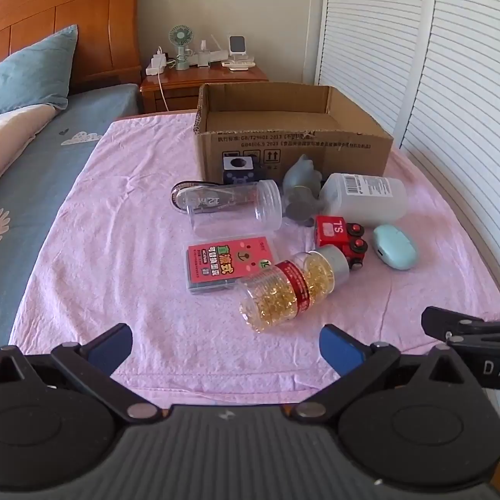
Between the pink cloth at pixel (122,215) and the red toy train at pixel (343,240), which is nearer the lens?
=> The red toy train.
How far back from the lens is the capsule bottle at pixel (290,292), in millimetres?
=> 203mm.
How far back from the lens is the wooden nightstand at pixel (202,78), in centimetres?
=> 89.6cm.
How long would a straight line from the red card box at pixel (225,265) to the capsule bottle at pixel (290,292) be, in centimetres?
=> 7.6cm.
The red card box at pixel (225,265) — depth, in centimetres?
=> 25.9cm.
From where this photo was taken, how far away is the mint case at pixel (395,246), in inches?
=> 10.1in.
